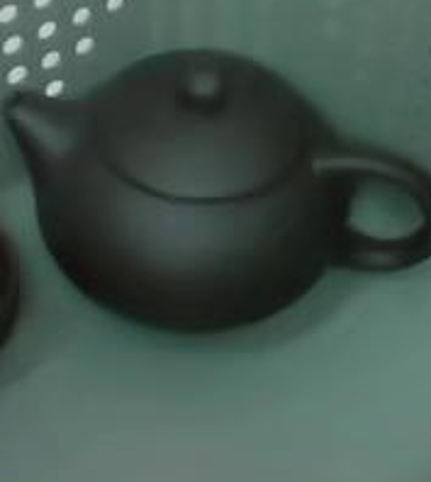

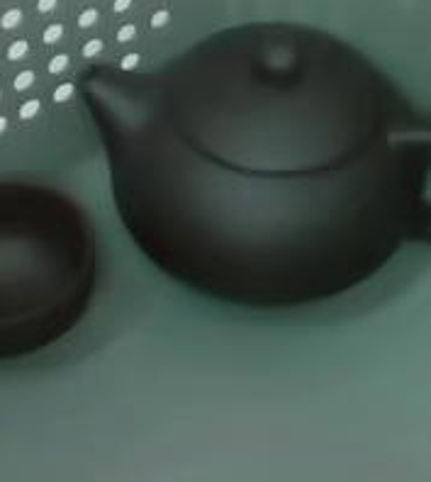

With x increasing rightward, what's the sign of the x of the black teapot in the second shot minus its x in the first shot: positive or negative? Positive
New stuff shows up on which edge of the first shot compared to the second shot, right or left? Right
